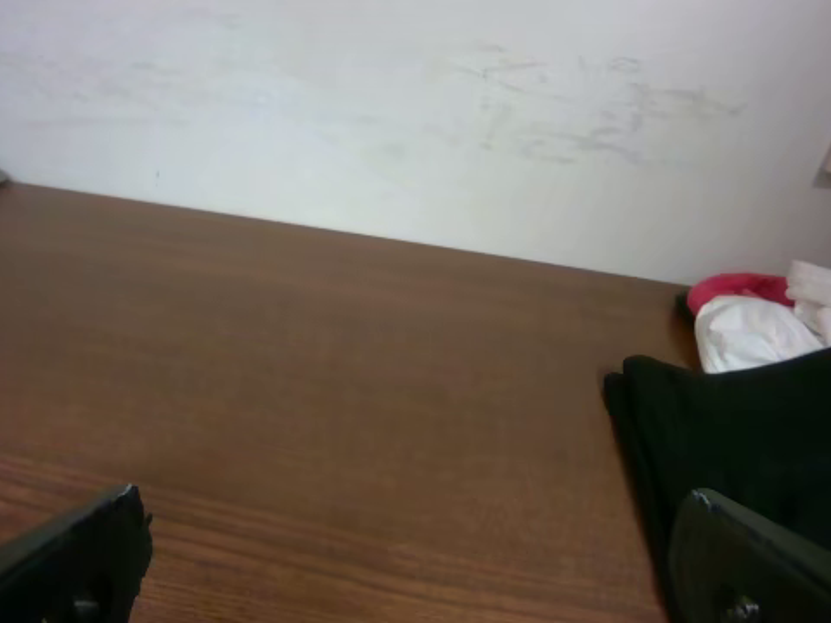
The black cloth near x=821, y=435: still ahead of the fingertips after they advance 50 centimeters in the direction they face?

No.

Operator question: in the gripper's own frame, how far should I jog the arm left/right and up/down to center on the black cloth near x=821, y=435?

Right 26.9 centimeters / down 15.7 centimeters.

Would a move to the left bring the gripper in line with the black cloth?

No.

